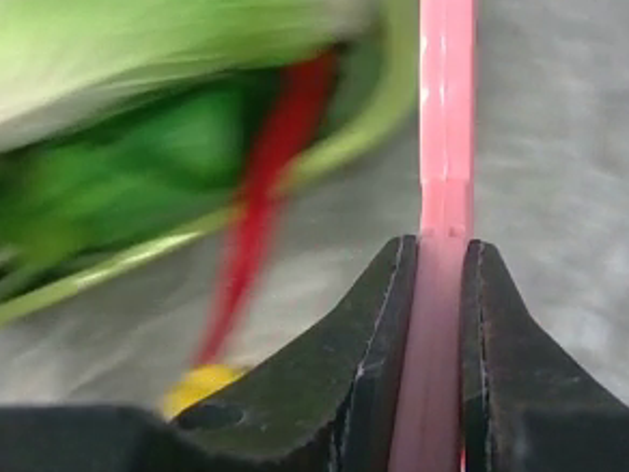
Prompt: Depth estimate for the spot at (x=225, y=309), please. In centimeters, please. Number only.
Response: 42.6

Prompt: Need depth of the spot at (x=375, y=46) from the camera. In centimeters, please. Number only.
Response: 46.7

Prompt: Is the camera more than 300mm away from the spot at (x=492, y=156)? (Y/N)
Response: Y.

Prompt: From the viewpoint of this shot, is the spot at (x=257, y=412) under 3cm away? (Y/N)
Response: N.

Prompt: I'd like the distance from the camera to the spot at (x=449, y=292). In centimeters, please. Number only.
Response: 11.9

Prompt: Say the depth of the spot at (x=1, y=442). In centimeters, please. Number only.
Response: 3.6

